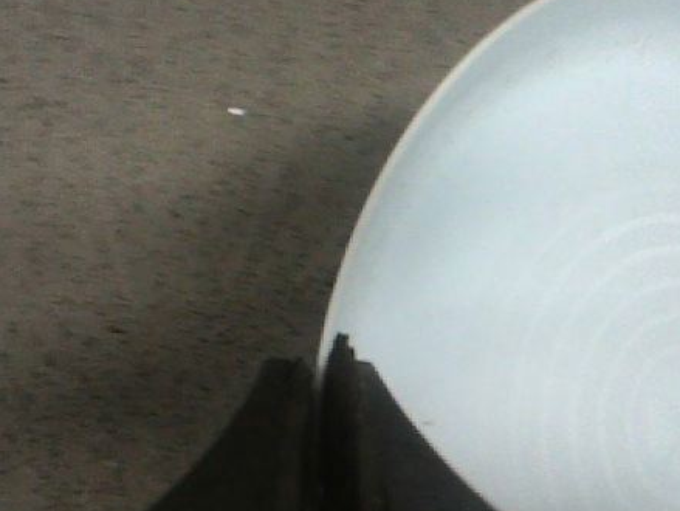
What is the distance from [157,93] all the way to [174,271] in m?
0.076

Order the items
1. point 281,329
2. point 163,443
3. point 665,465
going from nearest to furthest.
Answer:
point 665,465, point 163,443, point 281,329

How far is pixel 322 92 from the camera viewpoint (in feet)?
1.069

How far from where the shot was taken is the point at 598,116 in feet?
0.557

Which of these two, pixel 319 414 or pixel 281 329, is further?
pixel 281 329

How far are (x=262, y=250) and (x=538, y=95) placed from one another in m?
0.158

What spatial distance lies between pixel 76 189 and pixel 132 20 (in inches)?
3.11

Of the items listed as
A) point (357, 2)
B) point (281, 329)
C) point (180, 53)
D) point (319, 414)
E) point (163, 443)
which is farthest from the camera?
point (357, 2)

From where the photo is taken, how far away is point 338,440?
4.09 inches

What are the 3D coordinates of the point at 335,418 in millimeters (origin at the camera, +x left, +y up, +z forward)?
(1, -23, 109)

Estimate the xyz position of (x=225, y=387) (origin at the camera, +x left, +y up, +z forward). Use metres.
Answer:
(0.042, -0.049, 0.279)

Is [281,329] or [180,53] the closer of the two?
[281,329]

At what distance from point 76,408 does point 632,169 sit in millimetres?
197

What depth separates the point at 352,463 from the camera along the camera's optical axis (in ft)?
0.300

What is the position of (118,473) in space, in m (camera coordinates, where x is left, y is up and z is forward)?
(0.076, -0.075, 0.263)

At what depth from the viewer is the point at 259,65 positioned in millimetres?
323

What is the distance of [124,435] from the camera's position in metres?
0.267

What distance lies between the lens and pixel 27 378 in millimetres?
265

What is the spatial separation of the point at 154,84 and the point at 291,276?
0.319 feet

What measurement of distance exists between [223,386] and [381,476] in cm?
20.1

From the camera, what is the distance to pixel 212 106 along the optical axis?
31.2 cm

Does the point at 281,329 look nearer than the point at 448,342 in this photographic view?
No

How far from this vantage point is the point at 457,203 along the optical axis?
159mm
